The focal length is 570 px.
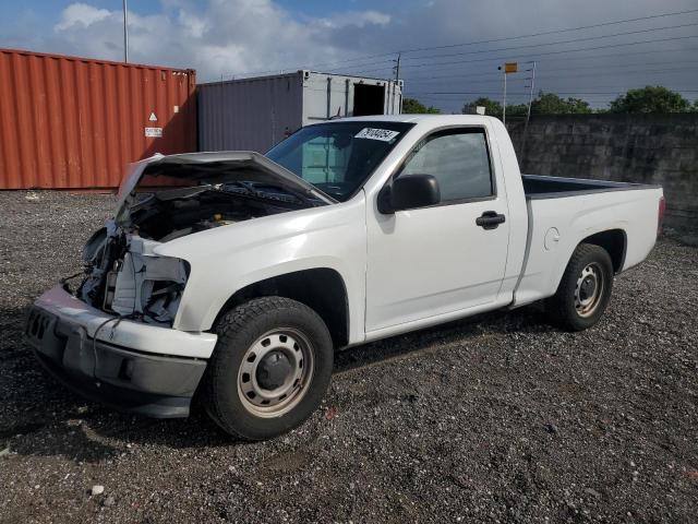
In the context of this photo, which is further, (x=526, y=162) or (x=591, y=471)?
(x=526, y=162)

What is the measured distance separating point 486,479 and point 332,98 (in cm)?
947

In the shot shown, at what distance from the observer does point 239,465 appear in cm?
290

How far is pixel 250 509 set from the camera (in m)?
2.57

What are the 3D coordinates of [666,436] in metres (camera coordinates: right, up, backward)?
(1.90, -1.04, -3.41)

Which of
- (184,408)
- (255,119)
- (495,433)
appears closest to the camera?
(184,408)

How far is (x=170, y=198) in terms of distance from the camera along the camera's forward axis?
11.6 ft

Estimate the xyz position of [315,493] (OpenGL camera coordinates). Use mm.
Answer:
(-158, -1099, -2701)

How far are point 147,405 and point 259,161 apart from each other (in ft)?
4.75

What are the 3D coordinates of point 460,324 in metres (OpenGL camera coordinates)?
(1.00, -0.56, -5.11)

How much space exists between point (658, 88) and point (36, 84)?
97.0 ft

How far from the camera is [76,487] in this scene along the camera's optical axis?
268 centimetres

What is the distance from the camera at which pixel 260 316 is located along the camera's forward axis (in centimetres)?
296

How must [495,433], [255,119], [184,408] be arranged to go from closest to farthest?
[184,408] < [495,433] < [255,119]

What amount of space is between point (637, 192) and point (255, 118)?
8.79m

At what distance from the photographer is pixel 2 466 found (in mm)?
2787

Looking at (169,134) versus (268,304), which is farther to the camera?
(169,134)

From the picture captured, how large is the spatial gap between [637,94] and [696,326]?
30.1m

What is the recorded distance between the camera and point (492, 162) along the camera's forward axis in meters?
4.16

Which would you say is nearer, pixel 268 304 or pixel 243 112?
pixel 268 304

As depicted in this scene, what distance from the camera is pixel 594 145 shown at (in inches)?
478

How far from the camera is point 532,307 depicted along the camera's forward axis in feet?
17.8

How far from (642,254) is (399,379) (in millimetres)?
3088
